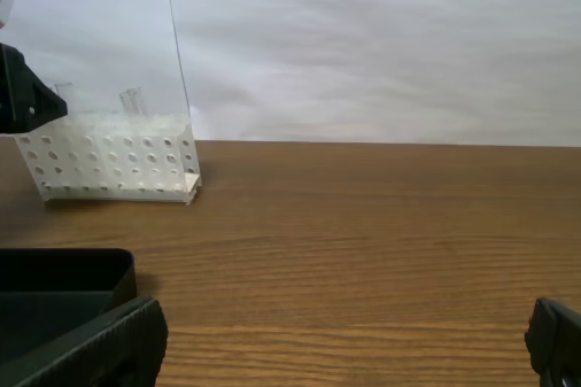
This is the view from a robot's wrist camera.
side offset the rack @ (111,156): Left: 272 mm.
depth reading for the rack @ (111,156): 426 mm.
